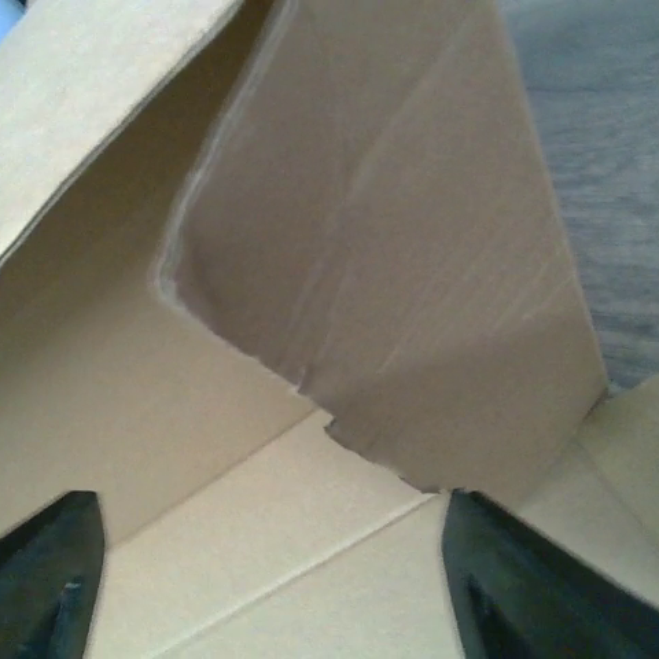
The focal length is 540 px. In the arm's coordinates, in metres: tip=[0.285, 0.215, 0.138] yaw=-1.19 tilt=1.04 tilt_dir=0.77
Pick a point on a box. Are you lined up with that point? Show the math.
Box: pixel (297, 164)
Going straight down, the gripper lands at: (466, 567)
Offset right in the picture ≈ 0.032 m, ignoring height (the point only appears left of the landing spot because of the viewpoint)
Offset up in the picture ≈ 0.031 m
Picture right, in the arm's axes = (cos(yaw), sin(yaw)) = (cos(-1.19), sin(-1.19)) = (0.372, -0.928)
Picture up, in the arm's axes = (-sin(yaw), cos(yaw)) = (0.928, 0.372)
Move = offset right × picture right + offset up × picture up = 0.032 × (0.372, -0.928) + 0.031 × (0.928, 0.372) = (0.041, -0.018) m
Goal = tip + move = (0.285, 0.215) + (0.041, -0.018) = (0.326, 0.197) m
Distance to move = √(0.041² + (-0.018)²) = 0.045 m
Lined up (within 0.02 m)? 0.045 ≥ 0.02, so no
